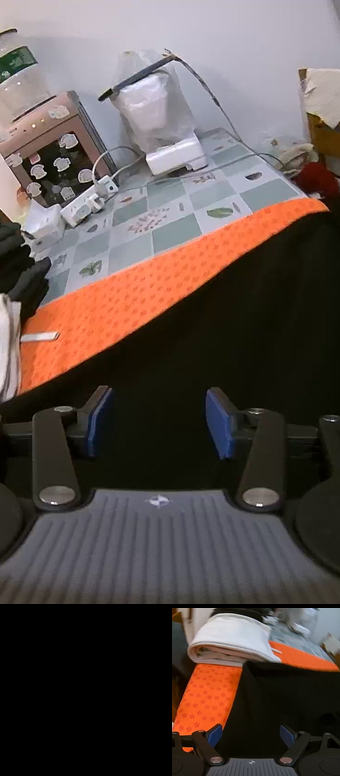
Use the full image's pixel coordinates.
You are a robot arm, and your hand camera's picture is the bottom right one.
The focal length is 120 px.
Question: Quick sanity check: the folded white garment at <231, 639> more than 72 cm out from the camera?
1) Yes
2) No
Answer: 2

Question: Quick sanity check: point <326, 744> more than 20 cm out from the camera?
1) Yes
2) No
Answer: 2

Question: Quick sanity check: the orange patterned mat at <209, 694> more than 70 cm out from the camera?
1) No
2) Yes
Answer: 1

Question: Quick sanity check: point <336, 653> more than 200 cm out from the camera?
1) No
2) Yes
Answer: 1

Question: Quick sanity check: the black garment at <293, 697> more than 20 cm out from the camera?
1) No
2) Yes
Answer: 2

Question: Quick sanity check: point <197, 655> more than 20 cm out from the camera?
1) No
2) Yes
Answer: 2

